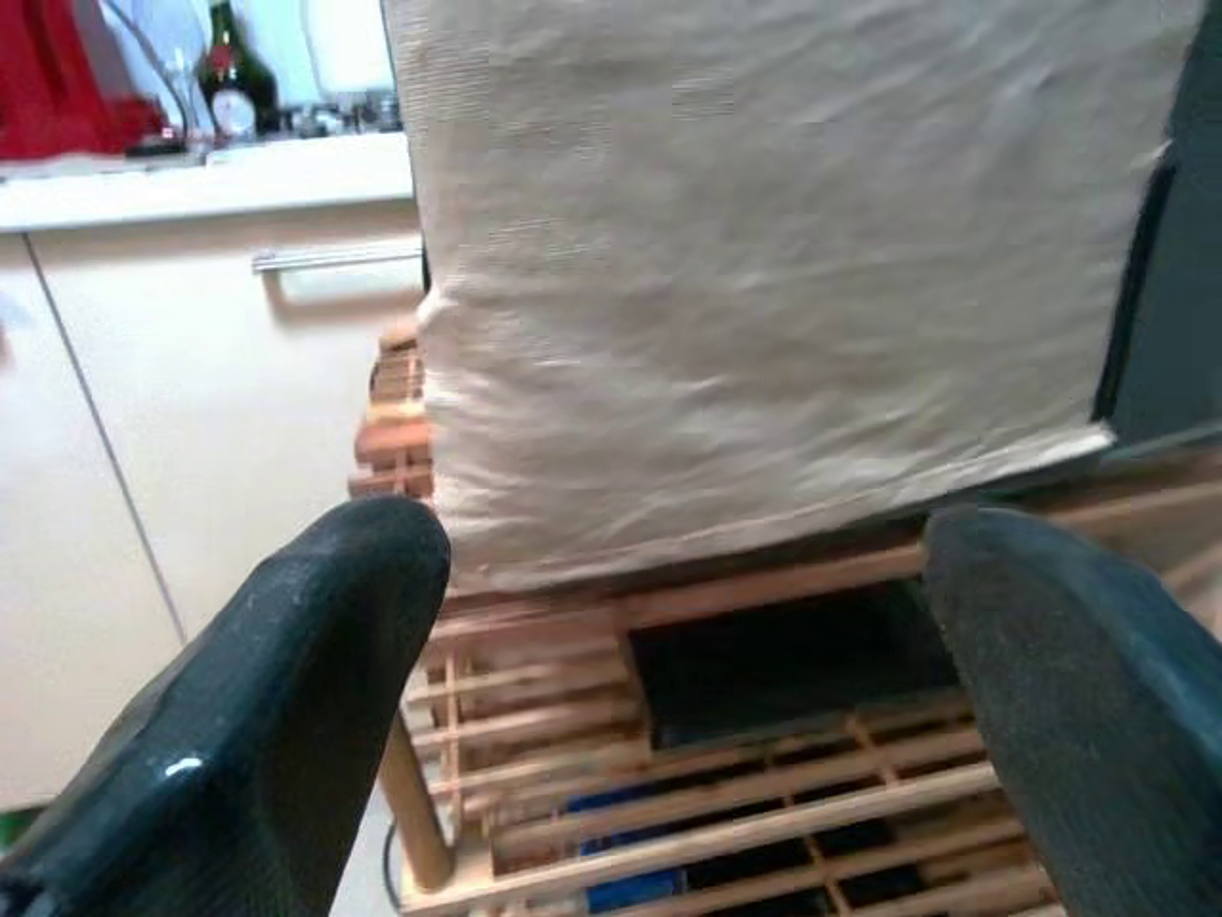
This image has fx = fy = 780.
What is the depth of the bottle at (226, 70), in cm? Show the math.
Real span: about 7.7 cm
Opposite edges: (198, 82), (257, 59)
Apparent span = sqrt((257 - 198)^2 + (82 - 59)^2) = 63 px
Depth = focal length * real span / apparent span = 780 * 7.7 / 63 = 95.3 cm
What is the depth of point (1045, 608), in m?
0.076
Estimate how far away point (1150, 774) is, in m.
0.062
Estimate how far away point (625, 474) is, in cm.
35.2
